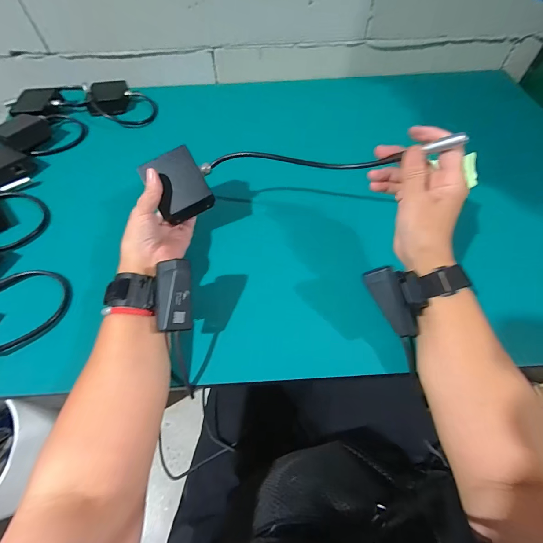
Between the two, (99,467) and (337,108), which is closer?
(99,467)

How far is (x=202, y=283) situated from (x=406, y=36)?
62.1cm

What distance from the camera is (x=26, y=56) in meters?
0.55

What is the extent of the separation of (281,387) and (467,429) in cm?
25.2

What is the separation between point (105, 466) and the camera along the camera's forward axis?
0.22 m

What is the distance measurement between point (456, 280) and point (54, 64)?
2.547 feet

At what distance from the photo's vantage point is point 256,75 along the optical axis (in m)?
0.61

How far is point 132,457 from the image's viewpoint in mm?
235

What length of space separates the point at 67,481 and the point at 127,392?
68 mm

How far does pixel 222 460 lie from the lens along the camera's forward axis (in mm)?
412

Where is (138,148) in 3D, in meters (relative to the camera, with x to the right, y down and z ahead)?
(-0.242, -0.223, 0.525)

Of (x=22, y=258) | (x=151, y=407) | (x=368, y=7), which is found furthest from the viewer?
(x=368, y=7)

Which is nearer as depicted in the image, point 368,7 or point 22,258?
point 22,258

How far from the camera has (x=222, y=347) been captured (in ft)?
1.04

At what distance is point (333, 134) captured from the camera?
67.1 centimetres

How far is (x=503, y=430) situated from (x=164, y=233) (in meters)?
0.39

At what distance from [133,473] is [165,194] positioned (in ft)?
0.91

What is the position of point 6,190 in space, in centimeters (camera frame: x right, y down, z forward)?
(-39.5, -12.0, 43.2)

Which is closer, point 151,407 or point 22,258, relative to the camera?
point 151,407

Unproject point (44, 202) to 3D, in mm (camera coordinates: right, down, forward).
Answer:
(-338, -103, 431)

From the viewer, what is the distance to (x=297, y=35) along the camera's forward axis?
21.61 inches

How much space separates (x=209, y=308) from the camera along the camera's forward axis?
34.1 cm

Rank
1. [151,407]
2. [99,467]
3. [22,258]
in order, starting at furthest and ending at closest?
[22,258] → [151,407] → [99,467]
